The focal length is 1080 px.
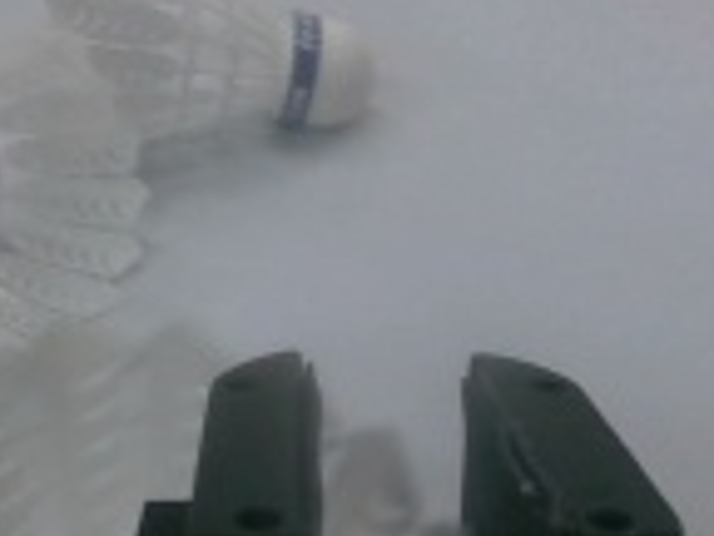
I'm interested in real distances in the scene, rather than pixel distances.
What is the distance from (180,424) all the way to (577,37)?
6.40 inches

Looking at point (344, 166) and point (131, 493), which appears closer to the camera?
point (131, 493)

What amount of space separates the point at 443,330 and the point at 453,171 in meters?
0.052

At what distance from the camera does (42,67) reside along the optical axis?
213mm

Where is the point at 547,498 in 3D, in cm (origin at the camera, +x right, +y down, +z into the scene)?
(1.4, 1.7, 8.1)

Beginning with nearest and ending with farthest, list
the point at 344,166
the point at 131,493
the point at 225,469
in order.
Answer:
1. the point at 225,469
2. the point at 131,493
3. the point at 344,166

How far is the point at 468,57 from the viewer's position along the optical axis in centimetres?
29.3

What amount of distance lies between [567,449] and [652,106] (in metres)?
0.204

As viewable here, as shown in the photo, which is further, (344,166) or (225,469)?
(344,166)

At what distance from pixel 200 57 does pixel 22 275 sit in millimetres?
63

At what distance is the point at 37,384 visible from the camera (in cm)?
20.8

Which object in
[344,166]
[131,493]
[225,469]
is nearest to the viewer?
[225,469]

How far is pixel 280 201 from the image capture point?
24.9 cm

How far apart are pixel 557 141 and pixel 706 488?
0.103 m

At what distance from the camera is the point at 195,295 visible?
22.6 cm

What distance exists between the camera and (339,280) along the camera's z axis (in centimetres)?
22.9

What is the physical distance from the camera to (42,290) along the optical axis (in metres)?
0.221

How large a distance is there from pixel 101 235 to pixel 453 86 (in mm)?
103

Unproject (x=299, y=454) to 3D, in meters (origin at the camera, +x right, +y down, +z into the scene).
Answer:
(-0.005, 0.016, 0.092)

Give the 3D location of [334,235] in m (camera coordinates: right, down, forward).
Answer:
(-0.005, -0.007, 0.240)

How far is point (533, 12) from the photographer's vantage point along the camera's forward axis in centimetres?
31.0

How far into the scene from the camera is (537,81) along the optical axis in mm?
284
